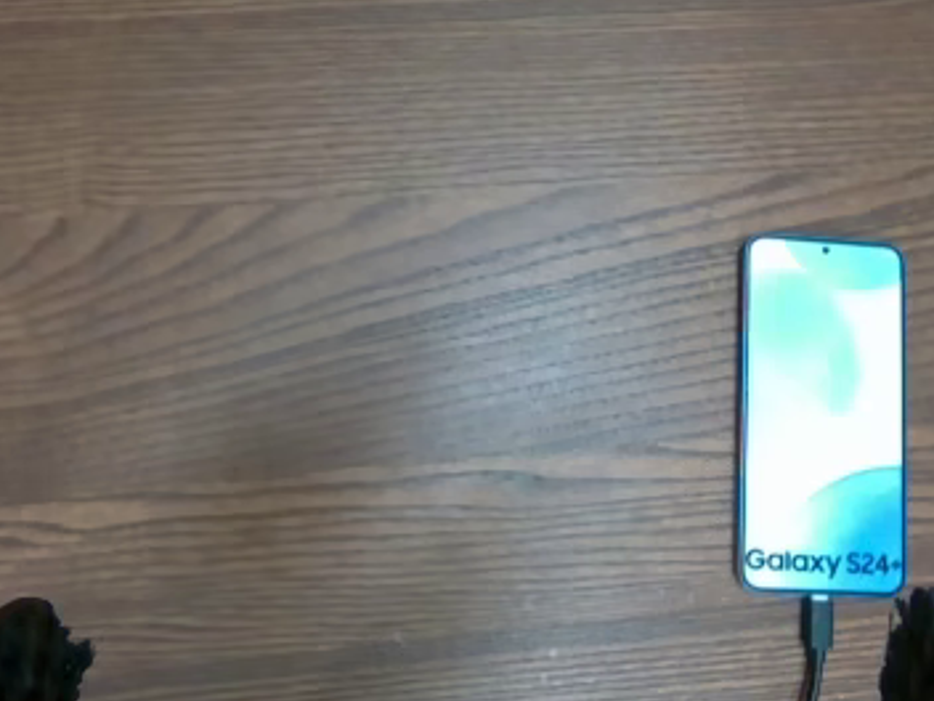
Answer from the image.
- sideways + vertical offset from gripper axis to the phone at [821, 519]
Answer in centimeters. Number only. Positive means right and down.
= [15, 16]
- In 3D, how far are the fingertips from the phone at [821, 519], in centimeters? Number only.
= 32
